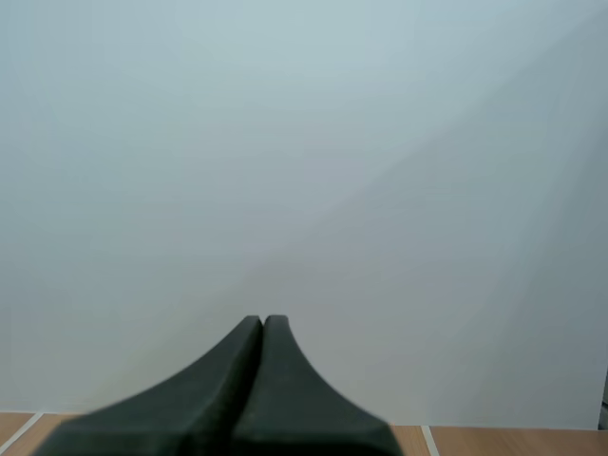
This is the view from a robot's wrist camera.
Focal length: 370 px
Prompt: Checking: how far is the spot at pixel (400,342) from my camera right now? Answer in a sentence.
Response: It's about 531 millimetres away.

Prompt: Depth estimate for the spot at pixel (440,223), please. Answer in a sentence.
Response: It's roughly 489 millimetres from the lens.

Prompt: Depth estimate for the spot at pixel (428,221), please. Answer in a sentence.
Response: Its depth is about 490 millimetres.

